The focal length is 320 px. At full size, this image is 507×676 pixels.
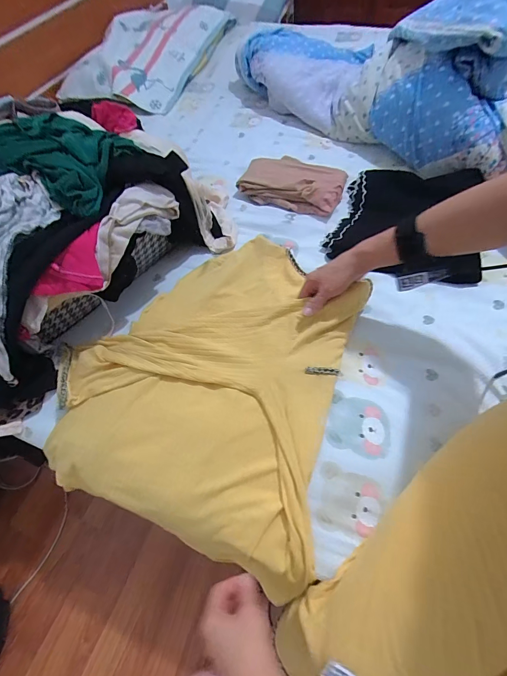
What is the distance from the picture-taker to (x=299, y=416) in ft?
1.594

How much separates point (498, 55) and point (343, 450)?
0.762m

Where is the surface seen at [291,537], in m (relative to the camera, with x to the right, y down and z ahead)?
(0.052, 0.271, 0.434)

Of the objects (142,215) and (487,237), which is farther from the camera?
(142,215)

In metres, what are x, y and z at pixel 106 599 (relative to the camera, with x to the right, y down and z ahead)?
(-0.372, 0.661, 0.797)

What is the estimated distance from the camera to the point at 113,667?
2.407ft

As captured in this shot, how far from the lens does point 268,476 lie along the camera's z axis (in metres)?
0.468

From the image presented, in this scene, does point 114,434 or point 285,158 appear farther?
point 285,158

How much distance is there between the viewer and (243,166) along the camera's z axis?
0.920 meters

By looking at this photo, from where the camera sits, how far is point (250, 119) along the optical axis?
1.054 m

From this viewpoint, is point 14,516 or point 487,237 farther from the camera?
point 14,516

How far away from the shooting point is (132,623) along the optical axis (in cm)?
78.0

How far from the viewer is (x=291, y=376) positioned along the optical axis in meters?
0.522

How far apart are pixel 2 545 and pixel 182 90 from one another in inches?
62.34

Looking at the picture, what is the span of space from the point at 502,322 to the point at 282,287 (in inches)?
15.34

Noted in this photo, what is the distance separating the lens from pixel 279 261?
0.672m

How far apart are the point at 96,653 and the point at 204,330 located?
831mm

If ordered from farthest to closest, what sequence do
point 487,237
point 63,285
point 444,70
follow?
1. point 444,70
2. point 63,285
3. point 487,237

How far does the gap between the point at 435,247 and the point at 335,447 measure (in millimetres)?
313

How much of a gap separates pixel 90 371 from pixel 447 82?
0.905 meters

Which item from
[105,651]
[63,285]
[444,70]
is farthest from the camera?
[105,651]

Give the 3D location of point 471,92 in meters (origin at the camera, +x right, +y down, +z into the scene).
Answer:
(0.433, -0.487, 0.663)

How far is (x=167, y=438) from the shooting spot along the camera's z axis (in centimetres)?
50.3
